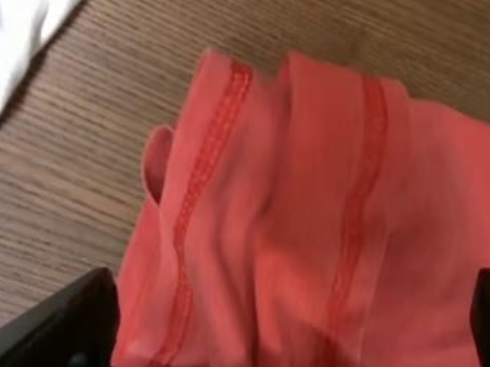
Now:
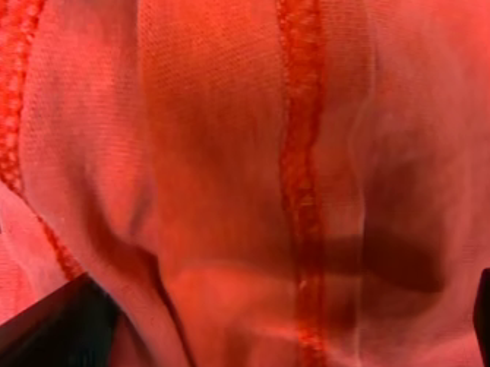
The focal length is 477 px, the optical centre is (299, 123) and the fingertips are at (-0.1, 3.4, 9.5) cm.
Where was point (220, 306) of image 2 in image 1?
[281, 288]
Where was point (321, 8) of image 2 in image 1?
[388, 121]
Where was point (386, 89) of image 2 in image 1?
[412, 177]
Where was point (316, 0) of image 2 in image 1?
[386, 117]
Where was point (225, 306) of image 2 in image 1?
[285, 288]
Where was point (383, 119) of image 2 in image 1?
[408, 193]
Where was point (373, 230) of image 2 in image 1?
[388, 262]
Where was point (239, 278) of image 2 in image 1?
[299, 270]
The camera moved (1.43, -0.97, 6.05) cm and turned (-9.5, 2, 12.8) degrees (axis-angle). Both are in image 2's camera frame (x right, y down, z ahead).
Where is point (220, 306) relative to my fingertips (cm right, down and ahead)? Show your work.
Same point in image 1: (281, 288)
Lens distortion: small
With the camera's turn undone = (281, 288) rotated by (9.5, -2, -12.8) degrees = (292, 206)
Parallax in y = 206 - 306 = -100 px
Pixels from centre = 206 - 123 = 83 px
Depth = (focal length * move down - pixels from centre * move ahead) / parallax = (477 * (-0.97) - 83 * 6.05) / (-100) = (-462.69 - 502.15) / (-100) = -964.84 / (-100) = 9.6 cm
Right of the camera = (x - centre x) * depth / focal length = (220 - 299) * 9.6 / 477 = -1.6 cm
Down from the camera = (y - centre y) * depth / focal length = (306 - 123) * 9.6 / 477 = 3.7 cm
From the fingertips = (right, down, depth) - fingertips = (-1.6, 3.7, 9.6) - (-0.1, 3.4, 9.5) = (-1.5, 0.3, 0.1) cm
If I closed now, would that point be between the fingertips? yes
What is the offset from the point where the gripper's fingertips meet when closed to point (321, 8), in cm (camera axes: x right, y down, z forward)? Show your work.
Same point in image 1: (388, 121)
Lens distortion: small
With the camera's turn undone = (388, 121) rotated by (9.5, -2, -12.8) degrees = (361, 24)
Parallax in x = 361 - 321 = 40 px
Pixels from centre = 361 - 299 = 62 px
Depth = (focal length * move right - pixels from centre * move ahead) / parallax = (477 * 1.43 - 62 * 6.05) / 40 = (682.11 - 375.1) / 40 = 307.01 / 40 = 7.7 cm
Right of the camera = (x - centre x) * depth / focal length = (321 - 299) * 7.7 / 477 = 0.4 cm
Down from the camera = (y - centre y) * depth / focal length = (8 - 123) * 7.7 / 477 = -1.9 cm
From the fingertips = (right, down, depth) - fingertips = (0.4, -1.9, 7.7) - (-0.1, 3.4, 9.5) = (0.5, -5.3, -1.8) cm
If I closed now, would that point be between the fingertips? no
